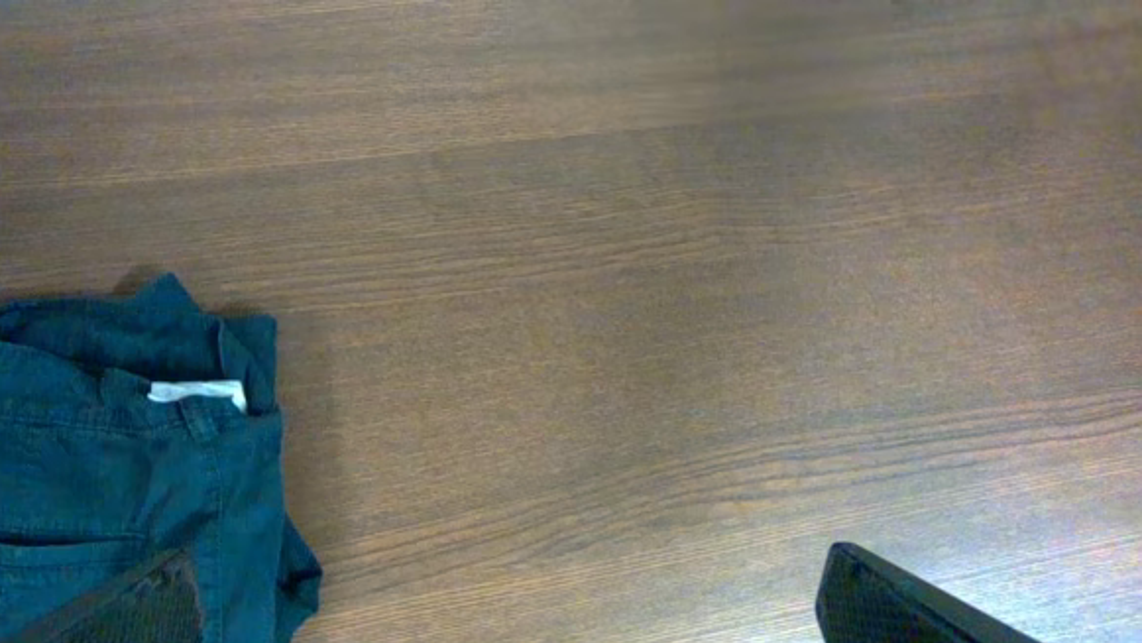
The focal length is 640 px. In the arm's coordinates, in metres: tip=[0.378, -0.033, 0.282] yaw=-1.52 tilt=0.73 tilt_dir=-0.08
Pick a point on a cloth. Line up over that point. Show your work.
Cloth: pixel (56, 474)
Where the gripper would land: (457, 541)
Offset right in the image ≈ -0.209 m
Offset up in the image ≈ 0.032 m
Image right, in the arm's axes = (cos(yaw), sin(yaw)) = (cos(-1.52), sin(-1.52)) = (0.051, -0.999)
Image up, in the arm's axes = (-sin(yaw), cos(yaw)) = (0.999, 0.051)
Move = offset right × image right + offset up × image up = -0.209 × (0.051, -0.999) + 0.032 × (0.999, 0.051) = (0.021, 0.210) m
New position = tip + move = (0.378, -0.033) + (0.021, 0.210) = (0.399, 0.177) m
Distance to move = √(0.021² + 0.210²) = 0.211 m
Lined up before moving (within 0.02 m)? 0.211 ≥ 0.02, so no
